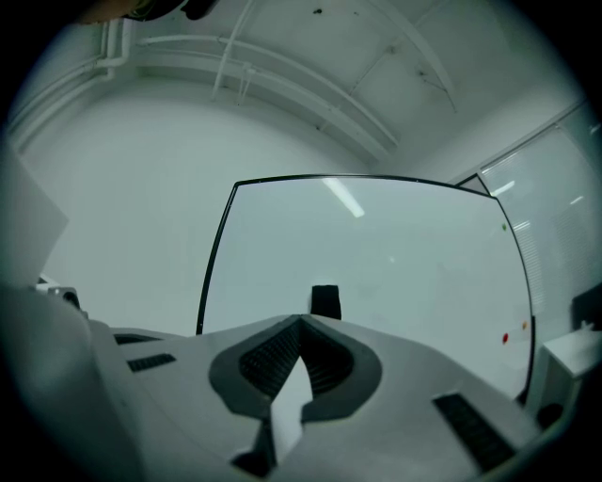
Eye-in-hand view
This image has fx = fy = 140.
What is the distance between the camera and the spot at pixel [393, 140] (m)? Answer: Approximately 1.587 m.
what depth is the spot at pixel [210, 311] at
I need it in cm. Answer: Approximately 28.9 cm.
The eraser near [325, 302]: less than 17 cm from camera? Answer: No.
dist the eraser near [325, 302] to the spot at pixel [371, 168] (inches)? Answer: Approximately 98.9 in.
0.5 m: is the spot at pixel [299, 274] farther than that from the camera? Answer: No.
